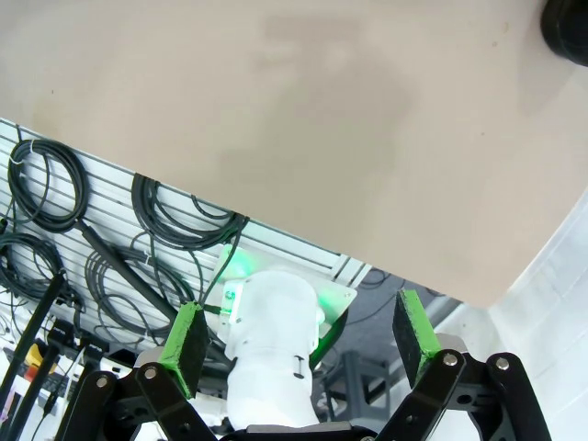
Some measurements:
(1) How far back from the lens is the surface at (493, 34)? Reply in plain English.
Solution: The surface at (493, 34) lies at roughly 224 millimeters from the camera.
(2) Who is nearer to the camera, the surface at (498, 225) or the surface at (367, 130)? Reply in plain English.
Solution: Checking the surface at (498, 225) against the surface at (367, 130), the one with less depth is the surface at (367, 130).
(3) distance camera the surface at (348, 377)
Reply in plain English.
Solution: Seen from the camera, the surface at (348, 377) lies at a depth of 1736 millimeters.
(4) distance from camera to the surface at (24, 266)? Reply in plain English.
Solution: Measured from the camera, the surface at (24, 266) is 565 millimeters away.
